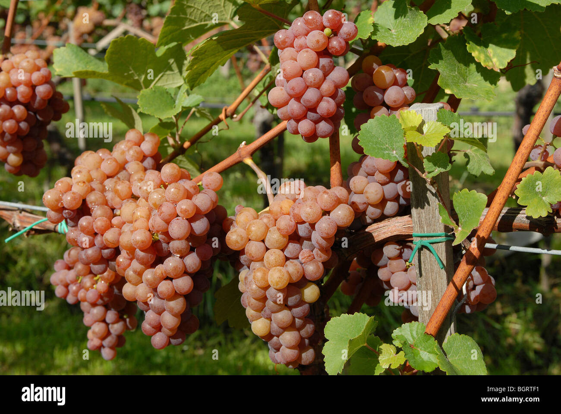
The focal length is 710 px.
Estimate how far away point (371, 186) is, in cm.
51.4
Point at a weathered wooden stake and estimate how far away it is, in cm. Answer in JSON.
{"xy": [431, 224], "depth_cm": 49.7}
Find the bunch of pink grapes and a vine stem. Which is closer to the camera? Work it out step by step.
Bunch of pink grapes: pixel (135, 242), depth ~ 50.4 cm
Vine stem: pixel (218, 118), depth ~ 62.5 cm
Comparison: 50.4 < 62.5
Closer to the camera: bunch of pink grapes
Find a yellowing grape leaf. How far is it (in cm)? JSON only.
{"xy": [462, 70], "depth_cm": 53.0}
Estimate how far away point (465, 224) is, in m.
0.47
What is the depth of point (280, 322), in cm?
50.2
